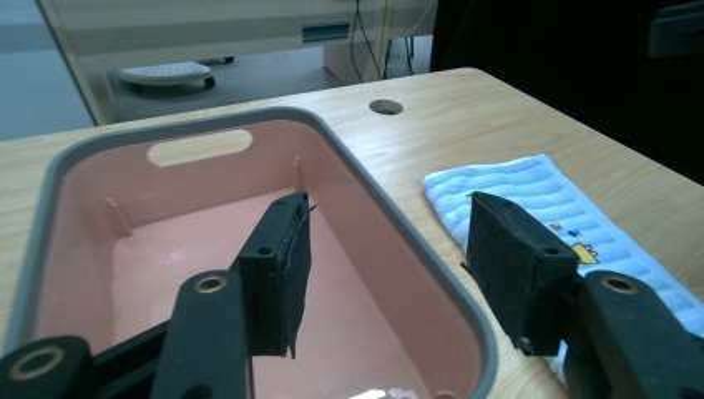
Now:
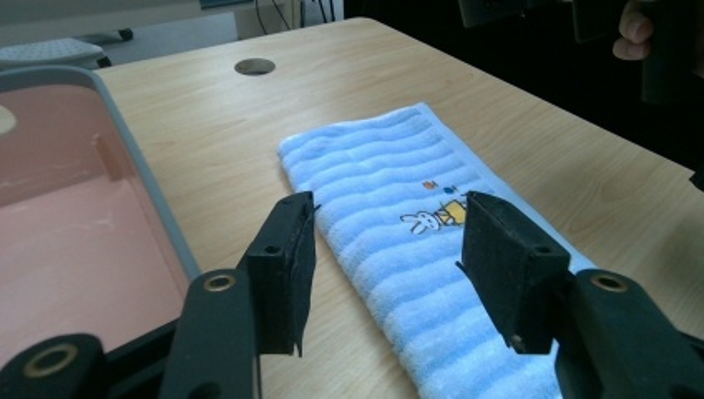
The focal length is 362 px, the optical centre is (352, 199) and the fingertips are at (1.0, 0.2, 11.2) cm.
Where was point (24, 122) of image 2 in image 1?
[255, 143]
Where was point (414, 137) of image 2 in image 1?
[537, 183]
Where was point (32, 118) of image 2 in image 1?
[261, 142]
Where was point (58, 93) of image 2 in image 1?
[284, 126]
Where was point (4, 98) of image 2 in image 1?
[250, 127]
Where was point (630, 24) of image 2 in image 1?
out of view
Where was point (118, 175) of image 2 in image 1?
[303, 188]
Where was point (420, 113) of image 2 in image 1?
[542, 163]
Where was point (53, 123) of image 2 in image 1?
[273, 146]
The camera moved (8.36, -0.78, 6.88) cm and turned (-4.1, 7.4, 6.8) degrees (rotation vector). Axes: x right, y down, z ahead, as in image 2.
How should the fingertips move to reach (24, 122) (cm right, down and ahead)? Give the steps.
Match in image 1: (255, 143)
Lens distortion: small
With the camera's turn undone = (255, 143) rotated by (4.1, -7.4, -6.8) degrees = (193, 128)
Parallax in x = 193 - 24 = 169 px
Pixels from centre = 193 - 352 = -159 px
Depth = (focal length × move right - pixels from centre × move ahead) / parallax = (362 × 8.36 - (-159) × 6.88) / 169 = (3026.32 - (-1093.92)) / 169 = 4120.24 / 169 = 24.4 cm
Right of the camera ≈ -22.4 cm
Down from the camera ≈ -5.3 cm
From the fingertips = (right, down, depth) - fingertips = (-22.4, -5.3, 24.4) - (1.0, 0.2, 11.2) = (-23.4, -5.5, 13.2) cm
Would closing now pinch that exact spot? no
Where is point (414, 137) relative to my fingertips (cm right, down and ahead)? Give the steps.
Match in image 1: (537, 183)
Lens distortion: small
With the camera's turn undone = (537, 183) rotated by (4.1, -7.4, -6.8) degrees = (478, 140)
Parallax in x = 478 - 414 = 64 px
Pixels from centre = 478 - 352 = 126 px
Depth = (focal length × move right - pixels from centre × move ahead) / parallax = (362 × 8.36 - 126 × 6.88) / 64 = (3026.32 - 866.88) / 64 = 2159.44 / 64 = 33.7 cm
Right of the camera = (x - centre x) × depth / focal length = (414 - 352) × 33.7 / 362 = 5.8 cm
Down from the camera = (y - centre y) × depth / focal length = (137 - 199) × 33.7 / 362 = -5.8 cm
From the fingertips = (right, down, depth) - fingertips = (5.8, -5.8, 33.7) - (1.0, 0.2, 11.2) = (4.8, -6.0, 22.5) cm
Would closing now pinch that exact spot? no
